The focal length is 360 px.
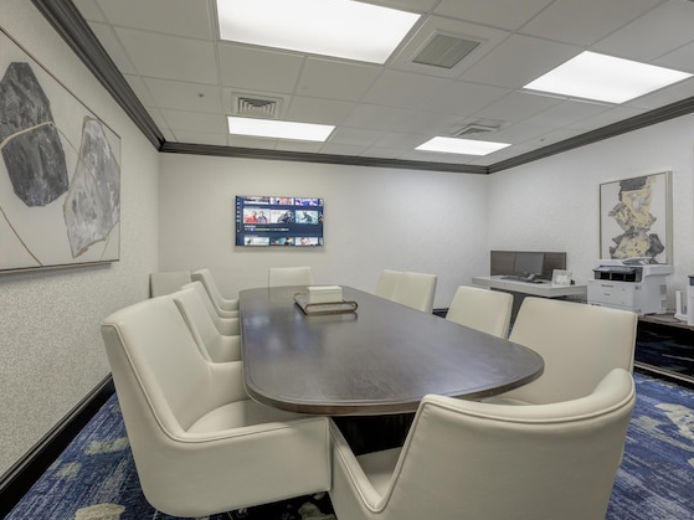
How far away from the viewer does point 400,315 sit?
2.17 metres

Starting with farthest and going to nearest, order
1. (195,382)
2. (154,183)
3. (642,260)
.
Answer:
1. (154,183)
2. (642,260)
3. (195,382)

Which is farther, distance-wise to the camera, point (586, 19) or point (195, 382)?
point (586, 19)

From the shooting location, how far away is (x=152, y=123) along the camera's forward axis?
162 inches

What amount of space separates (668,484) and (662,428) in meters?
0.74

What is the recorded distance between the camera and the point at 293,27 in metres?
2.42

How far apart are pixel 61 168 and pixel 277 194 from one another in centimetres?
321

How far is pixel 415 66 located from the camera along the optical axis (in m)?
2.81

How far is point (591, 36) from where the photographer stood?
2395 millimetres

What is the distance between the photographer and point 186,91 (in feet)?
10.7

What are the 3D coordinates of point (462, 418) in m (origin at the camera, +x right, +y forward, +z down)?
(0.18, 0.55, 0.25)

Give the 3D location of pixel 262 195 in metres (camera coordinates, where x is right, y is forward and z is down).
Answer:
(-1.21, 5.19, -0.92)

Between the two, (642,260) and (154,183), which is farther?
(154,183)

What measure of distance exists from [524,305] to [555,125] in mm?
3194

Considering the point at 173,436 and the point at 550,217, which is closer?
the point at 173,436

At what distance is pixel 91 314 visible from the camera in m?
2.63

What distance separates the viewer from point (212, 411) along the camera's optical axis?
1.51m

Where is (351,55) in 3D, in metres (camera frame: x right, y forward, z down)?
(0.04, 2.69, -1.53)

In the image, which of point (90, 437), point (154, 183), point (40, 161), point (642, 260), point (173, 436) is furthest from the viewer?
point (154, 183)

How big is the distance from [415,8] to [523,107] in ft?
6.37

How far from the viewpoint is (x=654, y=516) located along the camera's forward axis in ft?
5.05

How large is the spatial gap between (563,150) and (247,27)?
420 centimetres

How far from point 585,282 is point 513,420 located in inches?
188
